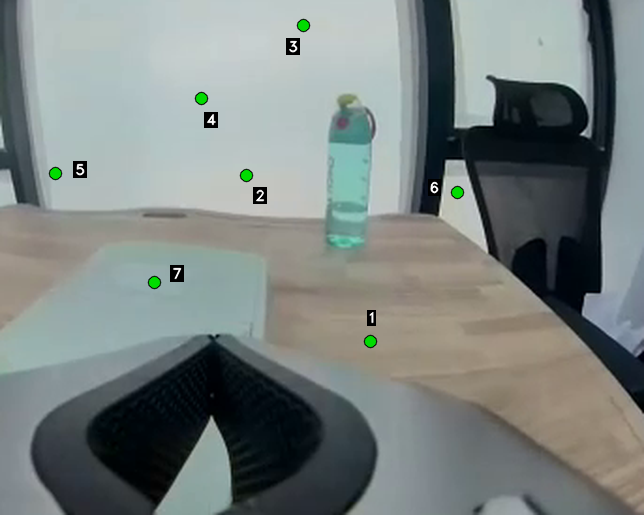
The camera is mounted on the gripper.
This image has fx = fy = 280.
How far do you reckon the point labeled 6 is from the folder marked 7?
1.007 metres
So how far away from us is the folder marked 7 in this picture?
0.273 metres
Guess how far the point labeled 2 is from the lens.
0.933 metres
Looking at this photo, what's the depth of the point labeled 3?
0.726 metres
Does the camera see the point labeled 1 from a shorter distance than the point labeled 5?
yep
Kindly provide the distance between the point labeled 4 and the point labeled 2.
0.315 metres
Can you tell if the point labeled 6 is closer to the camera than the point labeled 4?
nope
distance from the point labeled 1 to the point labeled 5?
1.351 metres
